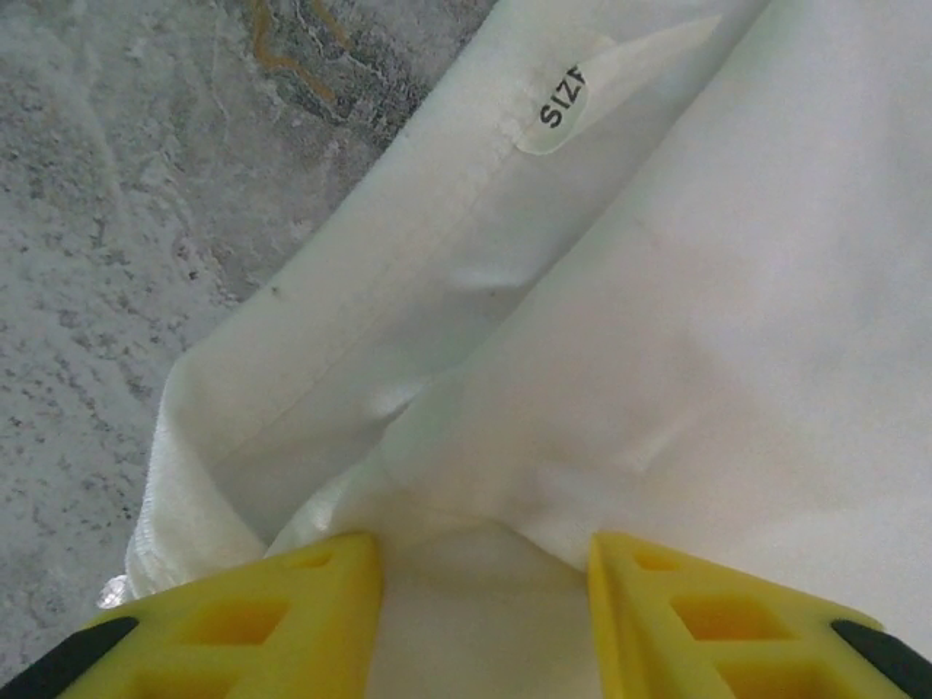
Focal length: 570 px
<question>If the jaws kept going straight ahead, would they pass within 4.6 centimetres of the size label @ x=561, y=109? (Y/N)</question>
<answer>N</answer>
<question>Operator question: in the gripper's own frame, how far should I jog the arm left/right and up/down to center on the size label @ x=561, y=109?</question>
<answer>0.5 inches right, then 2.6 inches up</answer>
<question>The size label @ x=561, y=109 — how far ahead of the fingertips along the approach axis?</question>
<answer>1.3 inches</answer>
